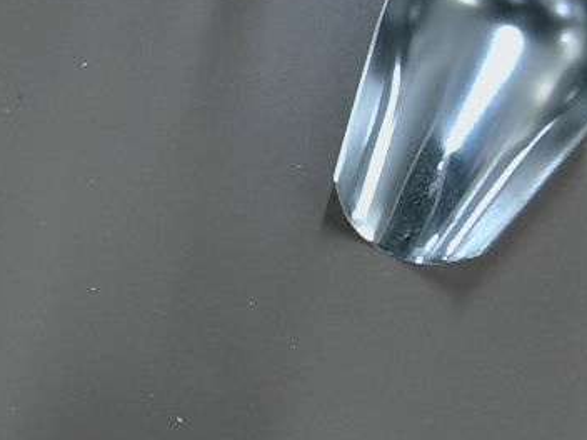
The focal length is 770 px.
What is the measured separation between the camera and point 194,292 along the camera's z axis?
0.33 meters

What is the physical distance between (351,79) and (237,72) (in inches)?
2.00

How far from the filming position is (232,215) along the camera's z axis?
33.8cm

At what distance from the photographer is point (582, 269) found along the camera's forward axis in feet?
1.10

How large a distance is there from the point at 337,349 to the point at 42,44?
19.3 centimetres

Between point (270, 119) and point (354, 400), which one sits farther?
point (270, 119)

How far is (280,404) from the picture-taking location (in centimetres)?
32.2

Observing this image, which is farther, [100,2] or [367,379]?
[100,2]

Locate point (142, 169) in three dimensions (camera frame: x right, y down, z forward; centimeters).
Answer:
(-6.7, -2.3, 34.2)

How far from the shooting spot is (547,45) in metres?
0.32

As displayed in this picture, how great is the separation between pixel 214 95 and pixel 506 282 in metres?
0.15

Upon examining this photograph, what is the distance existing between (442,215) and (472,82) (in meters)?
0.06

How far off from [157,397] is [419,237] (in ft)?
0.42

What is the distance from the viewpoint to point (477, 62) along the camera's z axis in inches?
12.74

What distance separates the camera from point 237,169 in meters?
0.34

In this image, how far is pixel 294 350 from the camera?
12.87 inches

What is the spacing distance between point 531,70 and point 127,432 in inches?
8.80

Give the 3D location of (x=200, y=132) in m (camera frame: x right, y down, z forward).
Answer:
(-0.041, -0.039, 0.345)

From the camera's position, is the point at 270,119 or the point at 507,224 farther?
the point at 270,119

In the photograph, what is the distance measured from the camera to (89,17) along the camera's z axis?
1.166 feet

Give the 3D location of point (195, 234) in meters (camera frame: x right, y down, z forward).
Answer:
(-0.043, 0.006, 0.336)
